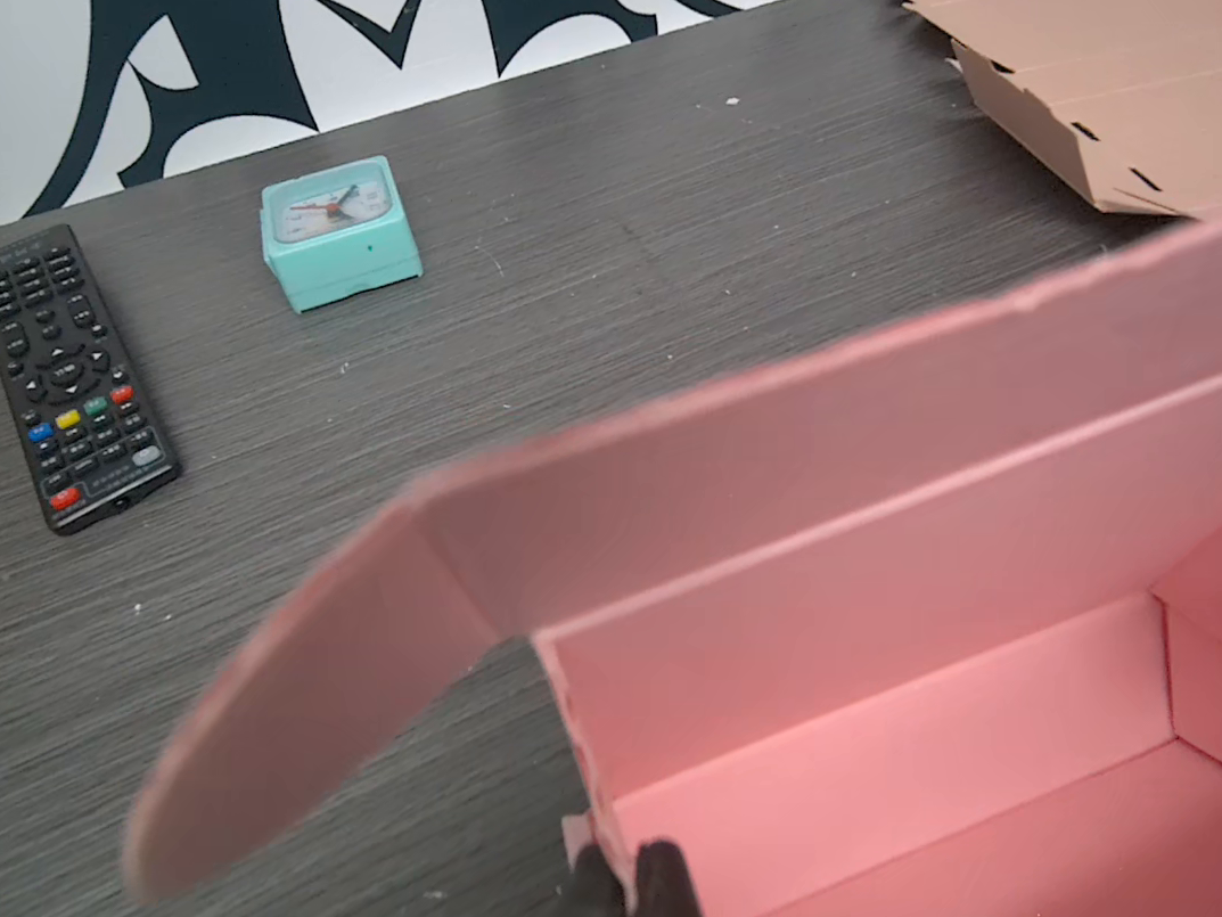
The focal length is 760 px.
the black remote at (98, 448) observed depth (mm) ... 282
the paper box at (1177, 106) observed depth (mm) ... 379
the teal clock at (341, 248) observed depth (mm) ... 328
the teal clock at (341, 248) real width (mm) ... 61
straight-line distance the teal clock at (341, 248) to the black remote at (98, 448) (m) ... 0.118
